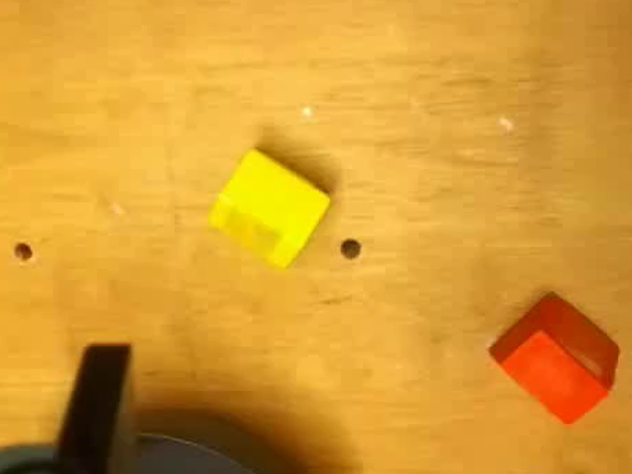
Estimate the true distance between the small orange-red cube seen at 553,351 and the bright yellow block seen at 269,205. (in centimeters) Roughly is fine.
around 13 cm

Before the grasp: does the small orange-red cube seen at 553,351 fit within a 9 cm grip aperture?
yes

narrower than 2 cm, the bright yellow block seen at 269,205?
no

